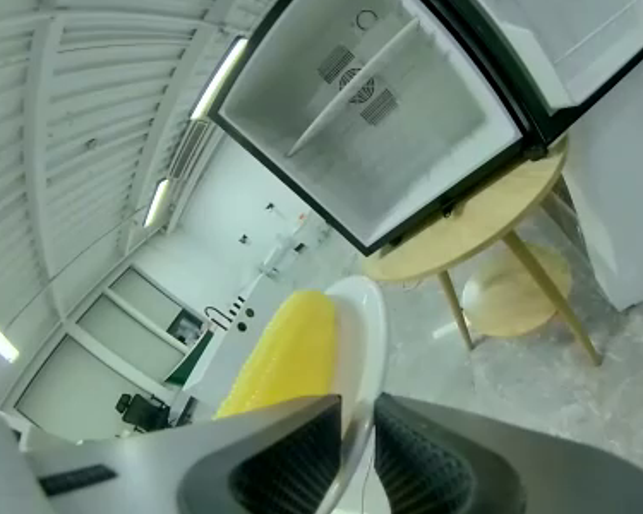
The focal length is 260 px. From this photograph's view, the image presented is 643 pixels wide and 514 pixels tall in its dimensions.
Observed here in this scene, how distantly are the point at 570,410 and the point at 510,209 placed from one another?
72.9 cm

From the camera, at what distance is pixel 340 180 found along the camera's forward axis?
640 mm

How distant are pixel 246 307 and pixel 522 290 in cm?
272.3

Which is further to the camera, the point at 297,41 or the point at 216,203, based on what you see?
the point at 216,203

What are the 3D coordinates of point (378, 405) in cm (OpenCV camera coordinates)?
(2.2, 6.0, 9.3)

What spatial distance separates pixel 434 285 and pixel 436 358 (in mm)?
503

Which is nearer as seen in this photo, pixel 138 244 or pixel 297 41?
pixel 297 41

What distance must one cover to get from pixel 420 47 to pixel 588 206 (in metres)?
0.602

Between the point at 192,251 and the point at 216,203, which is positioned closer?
the point at 216,203

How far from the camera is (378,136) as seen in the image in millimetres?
618

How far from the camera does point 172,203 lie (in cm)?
516.4

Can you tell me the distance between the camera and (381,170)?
0.667 meters

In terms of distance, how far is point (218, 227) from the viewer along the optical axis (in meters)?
5.329

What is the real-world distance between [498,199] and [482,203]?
0.108 feet

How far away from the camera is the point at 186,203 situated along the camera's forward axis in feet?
17.004

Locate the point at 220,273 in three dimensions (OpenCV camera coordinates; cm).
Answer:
(-226.4, 34.4, 570.0)

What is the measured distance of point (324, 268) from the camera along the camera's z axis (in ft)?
11.073

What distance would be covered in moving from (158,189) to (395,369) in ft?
15.236

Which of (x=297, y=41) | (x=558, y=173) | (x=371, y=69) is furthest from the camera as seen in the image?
(x=297, y=41)

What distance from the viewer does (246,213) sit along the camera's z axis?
16.206ft

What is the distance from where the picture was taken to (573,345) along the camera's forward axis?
23.86 inches

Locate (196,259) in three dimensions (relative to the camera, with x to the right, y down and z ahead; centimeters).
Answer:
(-282.0, 3.3, 567.3)

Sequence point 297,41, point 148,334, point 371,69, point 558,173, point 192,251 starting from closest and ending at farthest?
point 558,173 → point 371,69 → point 297,41 → point 148,334 → point 192,251
